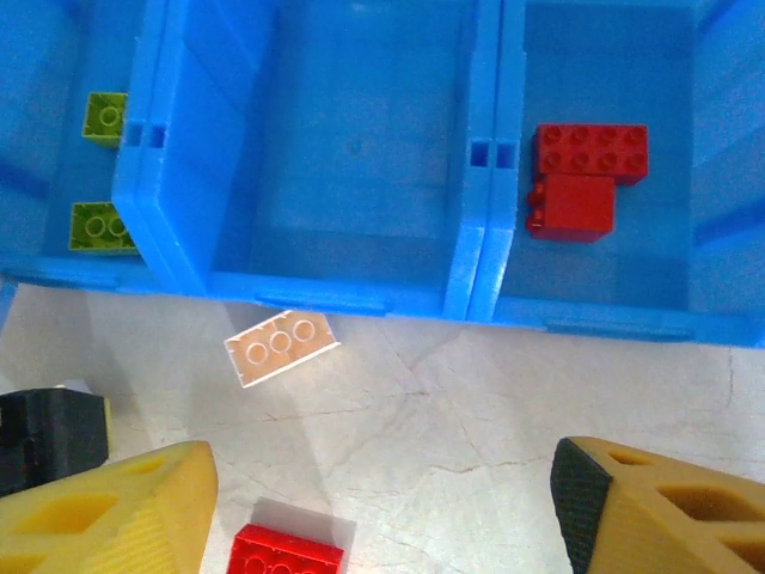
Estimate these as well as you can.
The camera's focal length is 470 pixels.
Q: Is 40 cm forward too far, in the sense that the gripper's fingertips would go past the lime green lego at pixel column 104, row 114?
A: yes
Q: down or up in the image to keep the gripper away from the small red lego at pixel column 569, row 148?
A: down
Q: If the robot picked up the lime green lego at pixel column 104, row 114, which horizontal direction would it need to carry it to reach the small red lego at pixel column 569, row 148?
A: right
Q: If the gripper moves 10 cm straight forward, do its fingertips overshoot the position level with the small red lego at pixel column 569, row 148?
A: no
